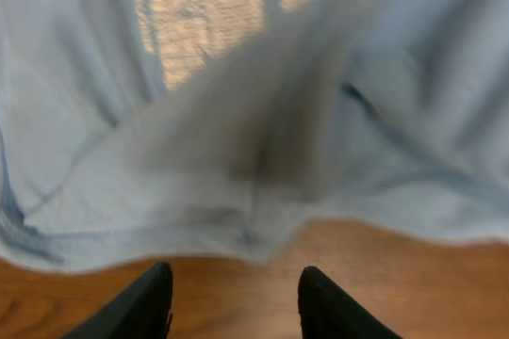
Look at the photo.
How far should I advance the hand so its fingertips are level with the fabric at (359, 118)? about 58 mm
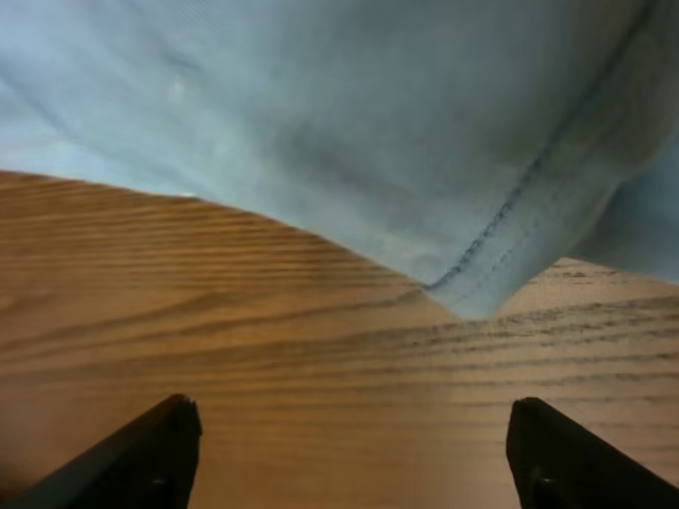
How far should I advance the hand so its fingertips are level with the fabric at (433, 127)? about 36 mm
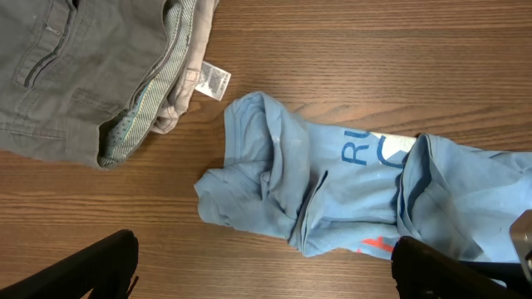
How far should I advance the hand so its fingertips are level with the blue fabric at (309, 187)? about 176 mm
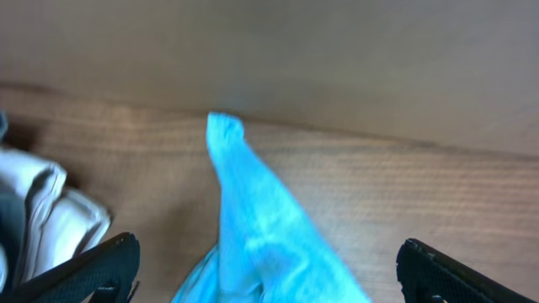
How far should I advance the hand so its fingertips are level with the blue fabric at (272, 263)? about 86 mm
